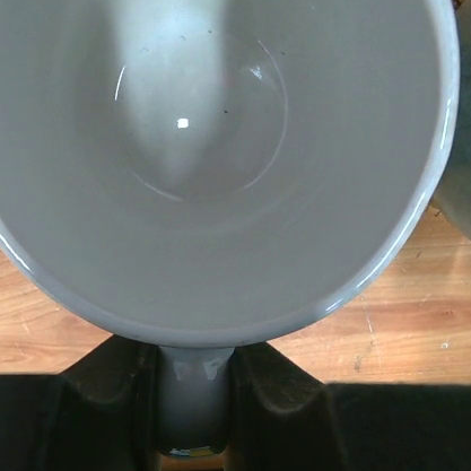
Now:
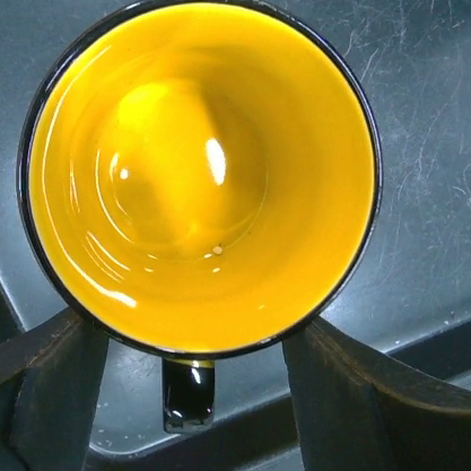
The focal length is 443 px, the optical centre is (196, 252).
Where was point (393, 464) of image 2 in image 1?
on the gripper
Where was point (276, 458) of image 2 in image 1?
out of view
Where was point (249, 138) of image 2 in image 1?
out of view
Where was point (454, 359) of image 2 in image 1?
out of view
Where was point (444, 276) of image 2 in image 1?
out of view
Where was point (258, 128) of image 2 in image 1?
out of view
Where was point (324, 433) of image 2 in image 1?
on the gripper
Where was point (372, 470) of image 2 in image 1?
on the gripper
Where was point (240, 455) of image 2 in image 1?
out of view
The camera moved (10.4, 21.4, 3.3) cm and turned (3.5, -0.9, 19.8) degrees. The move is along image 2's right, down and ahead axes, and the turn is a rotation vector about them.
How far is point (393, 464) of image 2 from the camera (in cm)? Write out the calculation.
Same point in image 1: it moves with the camera, so can't triangulate
Depth ≈ 6.7 cm
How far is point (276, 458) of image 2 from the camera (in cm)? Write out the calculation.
Same point in image 1: out of view, so can't triangulate
Depth ≈ 19.7 cm
